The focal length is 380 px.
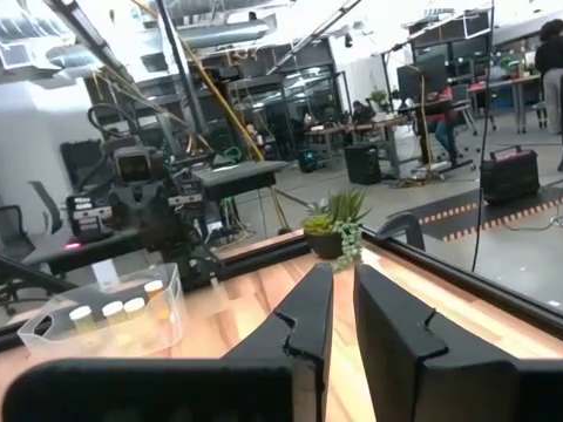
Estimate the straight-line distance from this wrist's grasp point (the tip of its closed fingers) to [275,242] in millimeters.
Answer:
809

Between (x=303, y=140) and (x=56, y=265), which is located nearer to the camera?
(x=56, y=265)

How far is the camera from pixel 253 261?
75.4 centimetres

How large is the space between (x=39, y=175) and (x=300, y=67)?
11.606ft

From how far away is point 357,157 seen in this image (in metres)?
5.16

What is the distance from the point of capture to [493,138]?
4963 millimetres

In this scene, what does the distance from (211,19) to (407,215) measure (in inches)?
196.59

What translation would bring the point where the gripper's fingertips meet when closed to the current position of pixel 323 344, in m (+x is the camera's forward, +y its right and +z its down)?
(-0.043, -0.012, 0.003)

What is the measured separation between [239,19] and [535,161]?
12.736 feet

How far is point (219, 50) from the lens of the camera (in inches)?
203.66

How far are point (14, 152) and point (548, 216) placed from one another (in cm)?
544.5

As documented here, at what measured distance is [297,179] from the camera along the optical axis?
5558mm

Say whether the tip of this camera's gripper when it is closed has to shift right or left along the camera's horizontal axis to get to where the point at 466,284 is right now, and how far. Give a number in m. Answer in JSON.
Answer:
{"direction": "right", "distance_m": 0.227}

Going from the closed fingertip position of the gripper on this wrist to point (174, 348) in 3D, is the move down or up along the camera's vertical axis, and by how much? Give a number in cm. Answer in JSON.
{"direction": "down", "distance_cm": 17.0}

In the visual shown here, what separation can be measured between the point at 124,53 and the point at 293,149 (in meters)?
2.40

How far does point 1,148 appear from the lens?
4549 mm

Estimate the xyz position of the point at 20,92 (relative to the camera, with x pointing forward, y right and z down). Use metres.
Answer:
(4.544, -2.953, -1.354)

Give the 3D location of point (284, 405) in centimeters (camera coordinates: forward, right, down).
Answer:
(3.6, 0.0, 1.8)

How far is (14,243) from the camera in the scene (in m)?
3.48

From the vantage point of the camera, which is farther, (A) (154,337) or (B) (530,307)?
(A) (154,337)

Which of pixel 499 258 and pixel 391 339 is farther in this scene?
pixel 499 258

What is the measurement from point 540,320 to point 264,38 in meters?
5.34

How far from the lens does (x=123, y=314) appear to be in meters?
0.56

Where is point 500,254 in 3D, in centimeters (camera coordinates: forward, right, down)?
(231.7, 140.0, 28.1)

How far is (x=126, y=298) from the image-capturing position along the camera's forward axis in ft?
2.06

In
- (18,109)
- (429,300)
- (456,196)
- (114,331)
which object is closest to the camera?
(429,300)

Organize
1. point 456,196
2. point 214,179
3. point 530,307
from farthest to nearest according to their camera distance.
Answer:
point 456,196 → point 214,179 → point 530,307
